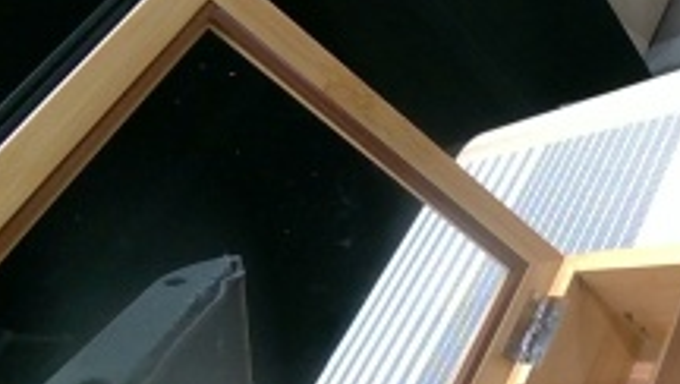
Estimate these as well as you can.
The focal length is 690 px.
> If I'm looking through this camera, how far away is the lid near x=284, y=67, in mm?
289 mm
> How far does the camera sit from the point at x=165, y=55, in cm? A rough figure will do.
27 cm
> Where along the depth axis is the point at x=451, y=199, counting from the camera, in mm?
324 mm
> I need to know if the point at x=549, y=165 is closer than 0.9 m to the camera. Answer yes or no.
Yes
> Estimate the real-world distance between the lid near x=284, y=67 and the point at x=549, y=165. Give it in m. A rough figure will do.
0.35 m
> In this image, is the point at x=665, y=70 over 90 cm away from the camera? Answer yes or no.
Yes
